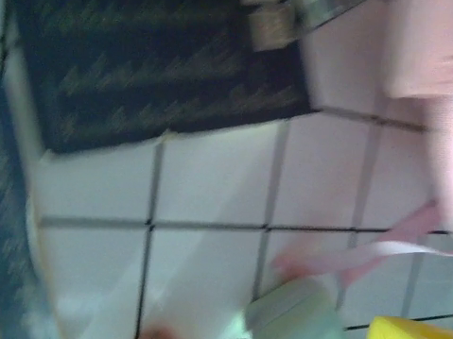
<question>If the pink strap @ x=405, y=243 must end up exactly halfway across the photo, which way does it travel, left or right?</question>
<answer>left</answer>
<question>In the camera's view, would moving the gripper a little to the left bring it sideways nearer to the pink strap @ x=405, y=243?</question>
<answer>no</answer>
